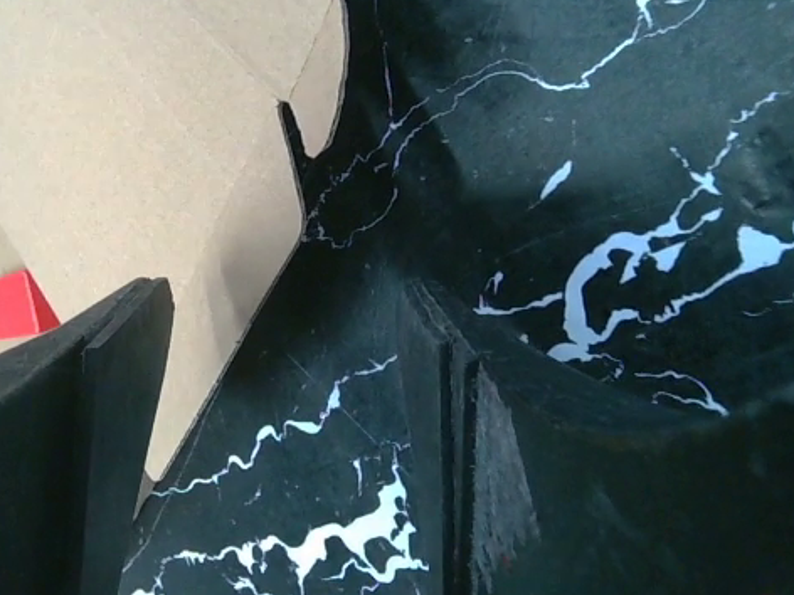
Query: Before grasping the cardboard seen at (103, 29), does the gripper need to go left? Return a boolean.
Result: True
Query: In the left-right direction, how far is the small red block from the fingers? A rough figure will do. Don't use digits.
Result: Thirteen centimetres to the left.
Query: Tell me how much farther the gripper must advance to line up with the cardboard seen at (103, 29). A rough figure will do. Don't use digits.
Result: Eight centimetres.
Query: please estimate depth for the small red block
A rough figure will do. Don't use digits.
Result: Thirty centimetres.
